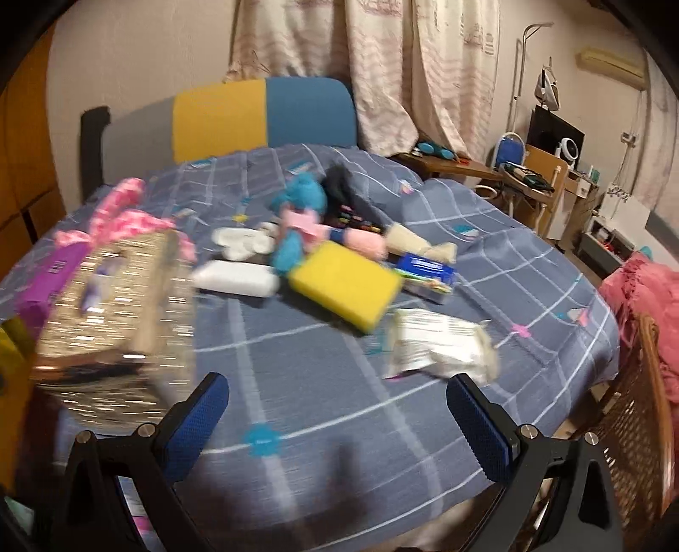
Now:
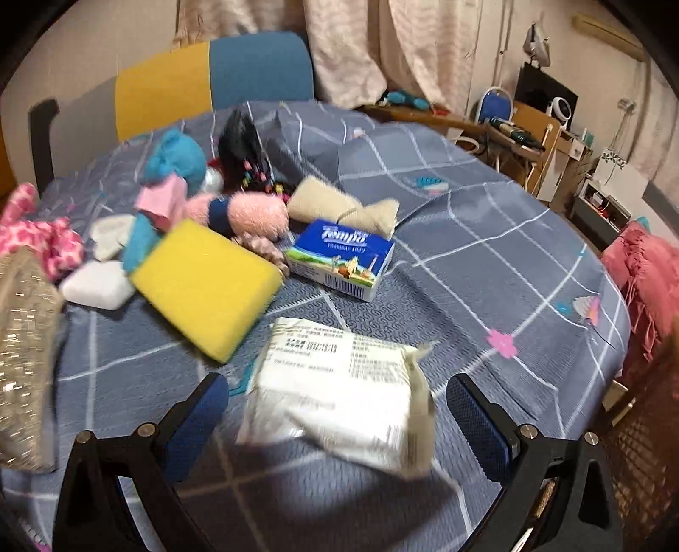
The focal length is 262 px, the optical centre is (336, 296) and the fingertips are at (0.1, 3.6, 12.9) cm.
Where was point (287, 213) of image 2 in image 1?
[386, 247]
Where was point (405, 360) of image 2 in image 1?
[476, 329]
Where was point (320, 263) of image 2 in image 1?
[417, 279]
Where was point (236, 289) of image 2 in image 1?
[381, 287]
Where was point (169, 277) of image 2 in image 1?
[328, 277]
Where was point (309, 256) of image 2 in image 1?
[409, 274]
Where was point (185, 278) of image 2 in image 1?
[343, 278]
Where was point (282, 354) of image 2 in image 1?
[411, 324]
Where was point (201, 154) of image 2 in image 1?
[323, 195]
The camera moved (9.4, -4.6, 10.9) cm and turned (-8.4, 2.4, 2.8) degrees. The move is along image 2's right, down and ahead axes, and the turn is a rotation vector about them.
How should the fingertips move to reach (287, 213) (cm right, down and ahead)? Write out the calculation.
Same point in image 1: (386, 247)
Lens distortion: small
With the camera's turn undone = (386, 247) rotated by (8.4, -2.4, -2.8) degrees = (373, 204)
Parallax in x = 373 − 287 = 86 px
Pixels from centre = 373 − 336 = 37 px
Depth = (focal length × move right − pixels from centre × move ahead) ÷ parallax = (262 × 9.4 − 37 × 10.9) ÷ 86 = (2462.8 − 403.3) ÷ 86 = 2059.5 ÷ 86 = 23.9 cm
Right of the camera ≈ -4.7 cm
Down from the camera ≈ -8.0 cm
From the fingertips = (right, down, depth) − fingertips = (-4.7, -8.0, 23.9) − (0.1, 3.6, 12.9) = (-4.8, -11.6, 11.0) cm
Would closing now pinch that exact spot? no
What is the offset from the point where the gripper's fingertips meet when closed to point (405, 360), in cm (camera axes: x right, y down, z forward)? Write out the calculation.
Same point in image 1: (476, 329)
Lens distortion: large, but it mostly cancels out here
With the camera's turn undone = (476, 329) rotated by (8.4, -2.4, -2.8) degrees = (462, 284)
Parallax in y = 284 − 360 = -76 px
Pixels from centre = 284 − 296 = -12 px
Depth = (focal length × move down − pixels from centre × move ahead) ÷ parallax = (262 × (-4.6) − (-12) × 10.9) ÷ (-76) = (-1205.2 − (-130.8)) ÷ (-76) = -1074.4 ÷ (-76) = 14.1 cm
Right of the camera ≈ 3.9 cm
Down from the camera ≈ 3.6 cm
From the fingertips = (right, down, depth) − fingertips = (3.9, 3.6, 14.1) − (0.1, 3.6, 12.9) = (3.8, 0.0, 1.2) cm
Would closing now pinch that exact spot? maybe
